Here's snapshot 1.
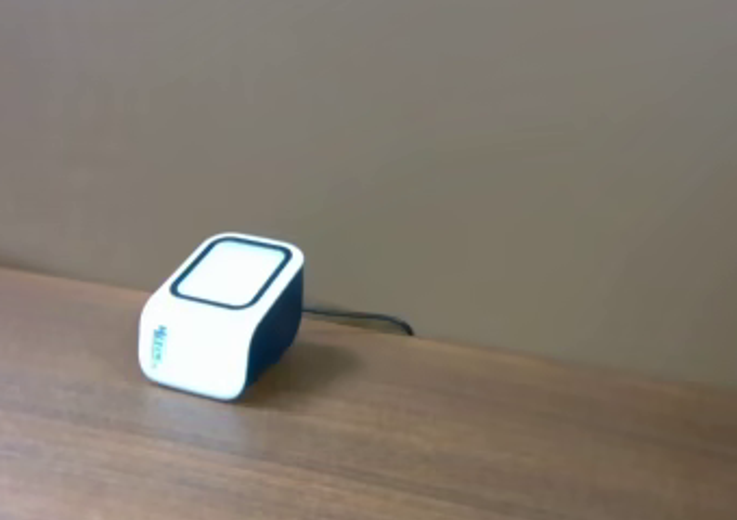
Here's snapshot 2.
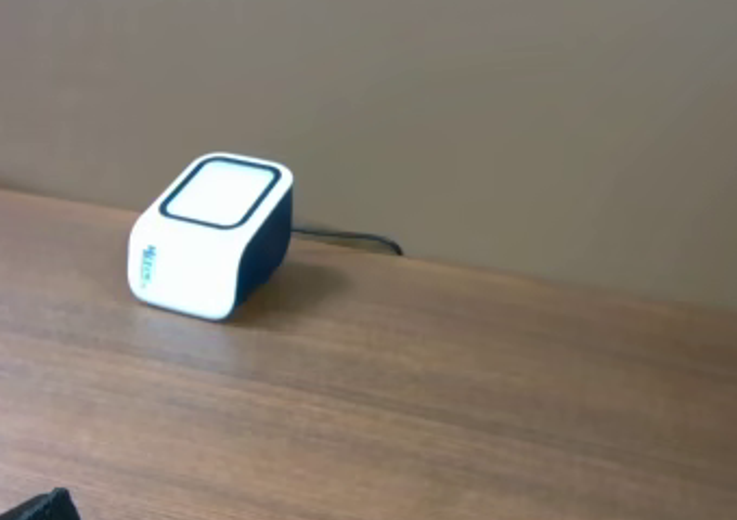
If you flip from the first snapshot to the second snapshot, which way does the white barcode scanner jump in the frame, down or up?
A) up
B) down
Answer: A
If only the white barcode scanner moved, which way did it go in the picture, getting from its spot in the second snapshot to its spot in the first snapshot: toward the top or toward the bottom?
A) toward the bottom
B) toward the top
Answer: A
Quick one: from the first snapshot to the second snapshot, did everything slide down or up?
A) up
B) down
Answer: A
